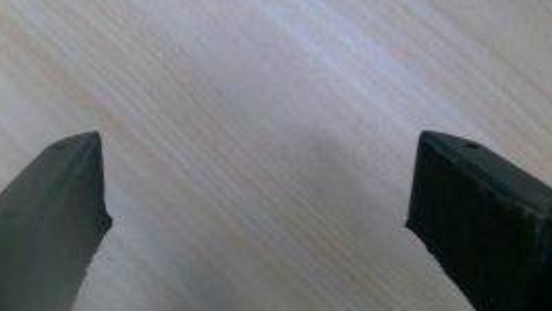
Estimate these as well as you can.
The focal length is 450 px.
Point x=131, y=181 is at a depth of 5.6 inches.
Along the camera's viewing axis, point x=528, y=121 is 6.0 inches out.
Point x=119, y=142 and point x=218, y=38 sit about 1.8 inches from each other.
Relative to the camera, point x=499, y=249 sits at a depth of 3.1 inches.
